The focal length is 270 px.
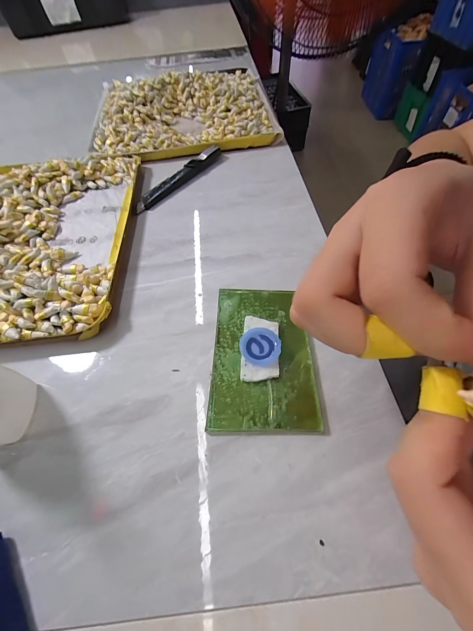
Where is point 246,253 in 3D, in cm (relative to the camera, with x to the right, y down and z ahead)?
(0.9, -5.6, 24.1)

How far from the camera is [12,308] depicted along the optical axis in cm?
19.8

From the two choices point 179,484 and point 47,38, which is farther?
point 47,38

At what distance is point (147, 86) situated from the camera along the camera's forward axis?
0.373 meters

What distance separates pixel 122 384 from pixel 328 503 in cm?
14.3

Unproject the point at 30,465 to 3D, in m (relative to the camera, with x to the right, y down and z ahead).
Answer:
(-0.122, 0.089, 0.157)

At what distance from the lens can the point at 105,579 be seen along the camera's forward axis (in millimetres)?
130

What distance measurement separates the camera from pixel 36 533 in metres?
0.140

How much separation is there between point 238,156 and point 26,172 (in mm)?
234

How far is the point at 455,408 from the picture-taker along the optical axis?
0.086 m

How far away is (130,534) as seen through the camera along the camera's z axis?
13.8 centimetres

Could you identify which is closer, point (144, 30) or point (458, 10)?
point (144, 30)

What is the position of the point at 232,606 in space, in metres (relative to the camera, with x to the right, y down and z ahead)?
(-0.002, 0.134, 0.122)

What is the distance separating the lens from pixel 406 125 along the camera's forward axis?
165.0cm

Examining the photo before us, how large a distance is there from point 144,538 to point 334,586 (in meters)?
0.095

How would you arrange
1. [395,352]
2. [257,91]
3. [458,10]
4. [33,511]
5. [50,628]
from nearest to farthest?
[395,352]
[50,628]
[33,511]
[257,91]
[458,10]

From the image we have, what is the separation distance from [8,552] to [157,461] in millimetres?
81

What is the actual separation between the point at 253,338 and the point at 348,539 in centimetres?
11.8

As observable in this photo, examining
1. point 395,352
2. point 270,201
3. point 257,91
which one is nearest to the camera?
point 395,352

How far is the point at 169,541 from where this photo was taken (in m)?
0.137

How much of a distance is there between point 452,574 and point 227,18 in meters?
1.043

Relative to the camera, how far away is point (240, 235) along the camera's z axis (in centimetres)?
25.4

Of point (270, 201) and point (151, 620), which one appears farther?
point (270, 201)
